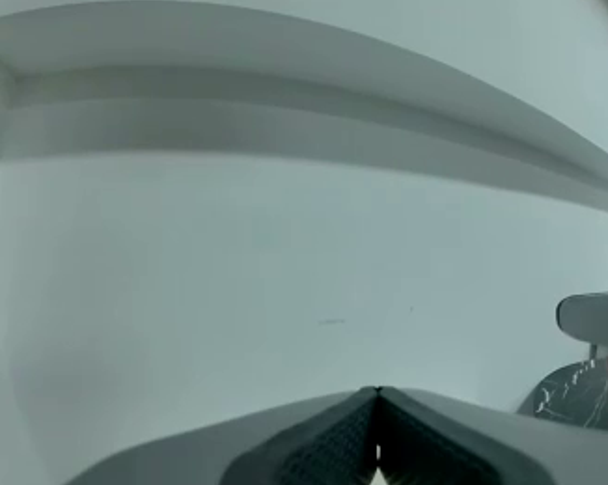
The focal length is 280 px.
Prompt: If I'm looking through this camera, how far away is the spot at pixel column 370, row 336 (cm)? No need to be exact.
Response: 51 centimeters

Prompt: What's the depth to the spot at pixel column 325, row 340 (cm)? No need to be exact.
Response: 49 centimeters

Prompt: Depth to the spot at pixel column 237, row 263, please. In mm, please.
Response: 453 millimeters

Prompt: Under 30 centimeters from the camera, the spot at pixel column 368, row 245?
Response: no

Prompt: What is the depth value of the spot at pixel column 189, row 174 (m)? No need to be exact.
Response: 0.43 meters

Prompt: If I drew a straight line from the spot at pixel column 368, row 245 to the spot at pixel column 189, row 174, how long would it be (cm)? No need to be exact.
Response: 32 centimeters

